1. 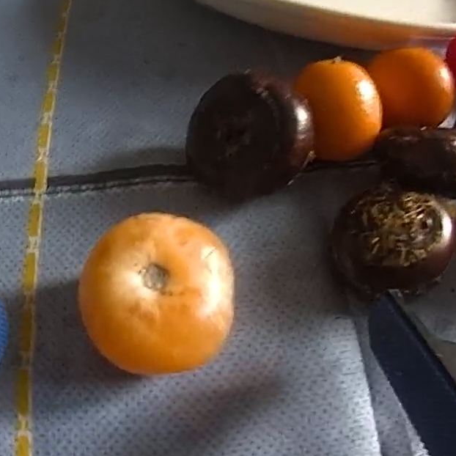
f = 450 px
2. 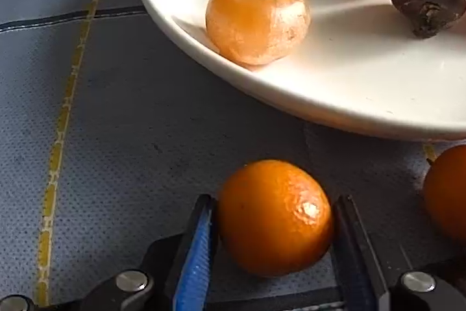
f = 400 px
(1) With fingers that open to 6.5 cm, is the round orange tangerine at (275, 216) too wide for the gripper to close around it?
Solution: Nope
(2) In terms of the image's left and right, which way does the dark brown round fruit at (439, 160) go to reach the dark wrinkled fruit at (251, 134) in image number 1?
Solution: Left
